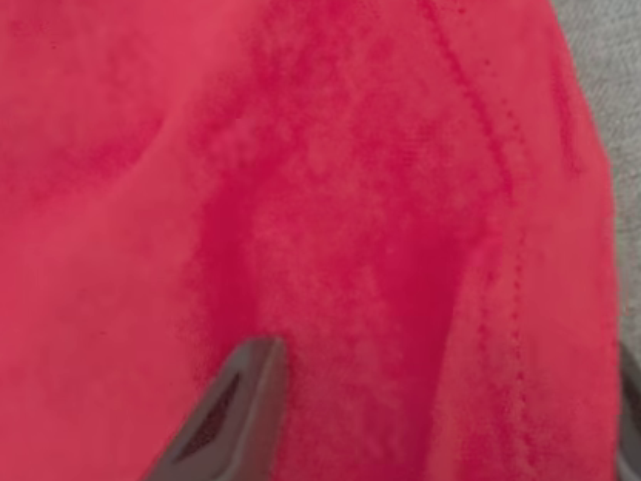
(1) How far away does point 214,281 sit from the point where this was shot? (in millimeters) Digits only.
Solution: 125
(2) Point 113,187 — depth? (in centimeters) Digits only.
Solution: 13.1
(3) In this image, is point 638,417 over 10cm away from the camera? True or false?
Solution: False.
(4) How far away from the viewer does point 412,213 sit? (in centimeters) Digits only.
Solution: 12.4
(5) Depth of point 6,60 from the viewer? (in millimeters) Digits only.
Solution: 137
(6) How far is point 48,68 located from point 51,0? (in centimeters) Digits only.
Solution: 1.2
